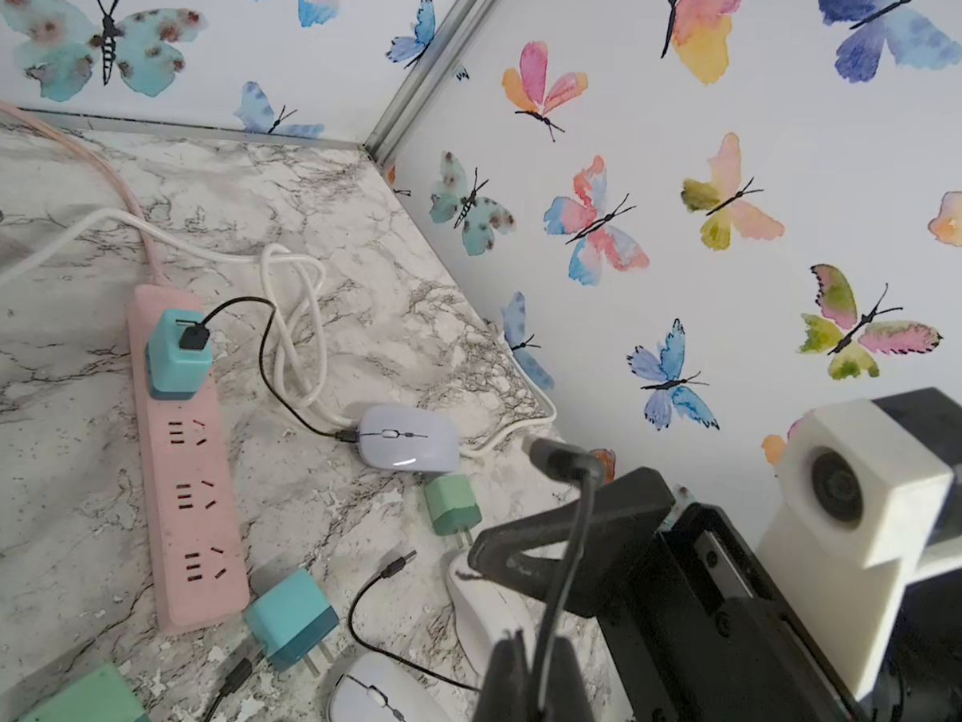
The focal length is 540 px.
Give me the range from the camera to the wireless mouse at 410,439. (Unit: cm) 50 cm
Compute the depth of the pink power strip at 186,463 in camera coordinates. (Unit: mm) 348 mm
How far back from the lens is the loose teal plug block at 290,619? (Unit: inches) 14 in
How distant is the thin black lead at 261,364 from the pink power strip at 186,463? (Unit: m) 0.12 m
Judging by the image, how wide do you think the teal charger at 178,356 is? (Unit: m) 0.04 m
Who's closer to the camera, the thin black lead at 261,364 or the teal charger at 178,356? the teal charger
